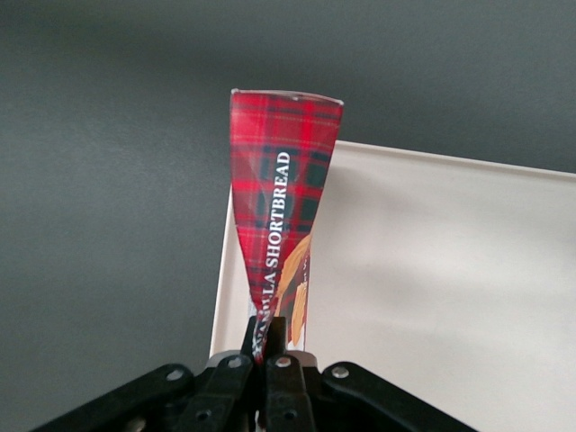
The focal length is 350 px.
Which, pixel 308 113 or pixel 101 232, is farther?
pixel 101 232

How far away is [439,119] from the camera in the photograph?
29.0 cm

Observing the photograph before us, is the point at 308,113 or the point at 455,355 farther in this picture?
the point at 455,355

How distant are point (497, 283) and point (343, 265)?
0.13m

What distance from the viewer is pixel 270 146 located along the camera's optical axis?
0.12 metres

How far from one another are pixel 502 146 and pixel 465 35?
9.7 centimetres

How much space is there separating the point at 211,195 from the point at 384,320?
0.584ft

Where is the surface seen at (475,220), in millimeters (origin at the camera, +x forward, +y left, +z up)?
(292, -155, 0)

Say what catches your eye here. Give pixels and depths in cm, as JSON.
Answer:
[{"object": "red cookie box", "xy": [283, 197], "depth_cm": 12.3}]

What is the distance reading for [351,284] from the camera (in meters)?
0.29

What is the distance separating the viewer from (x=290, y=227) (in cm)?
12.4

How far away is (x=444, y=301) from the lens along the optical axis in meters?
0.29

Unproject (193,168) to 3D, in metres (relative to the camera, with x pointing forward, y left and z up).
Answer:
(0.288, 0.080, 0.043)

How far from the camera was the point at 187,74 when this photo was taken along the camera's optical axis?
0.28 metres

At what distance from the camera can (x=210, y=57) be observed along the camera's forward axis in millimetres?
285

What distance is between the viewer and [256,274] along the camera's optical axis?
0.12 metres

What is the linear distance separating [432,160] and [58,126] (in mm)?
310

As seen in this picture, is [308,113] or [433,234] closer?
[308,113]
